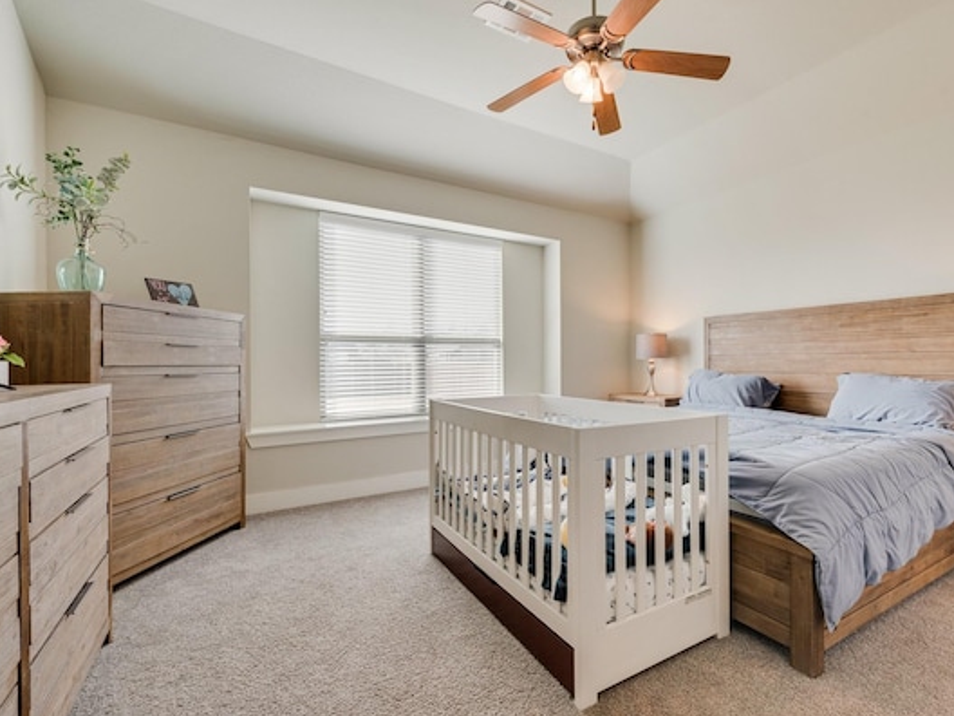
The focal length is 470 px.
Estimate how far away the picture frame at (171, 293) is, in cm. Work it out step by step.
Edges: (146, 288), (196, 295)
Physical size ≈ 28.7 cm
Size in the image = √((196 - 146)² + (295 - 288)²) = 50 px
Distance = focal length · physical size / size in the image = 470 · 28.7 / 50 = 269.8 cm
